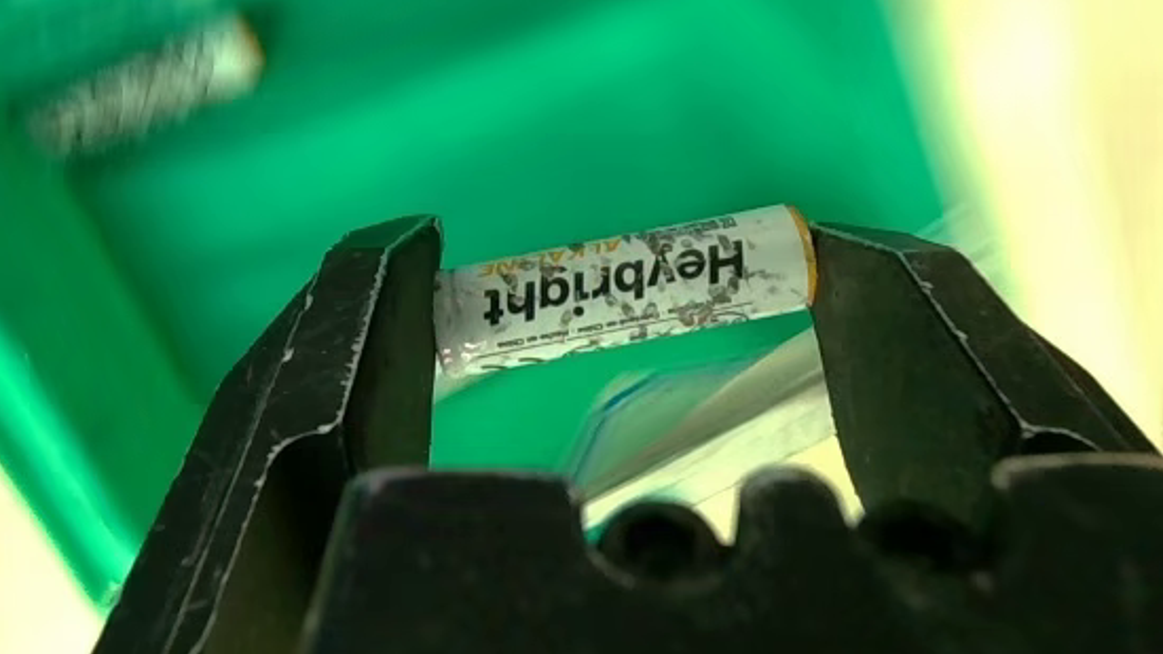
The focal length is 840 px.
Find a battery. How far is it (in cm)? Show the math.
Position in the image: (732, 267)
Edge pixels: (613, 237), (633, 341)
Apparent span = sqrt((633 - 613)^2 + (341 - 237)^2) = 106 px
Actual span: about 1.3 cm
Distance from the camera = focal length * actual span / apparent span = 840 * 1.3 / 106 = 10.3 cm
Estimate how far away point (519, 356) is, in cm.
10.7
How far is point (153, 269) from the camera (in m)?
0.171
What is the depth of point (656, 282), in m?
0.106
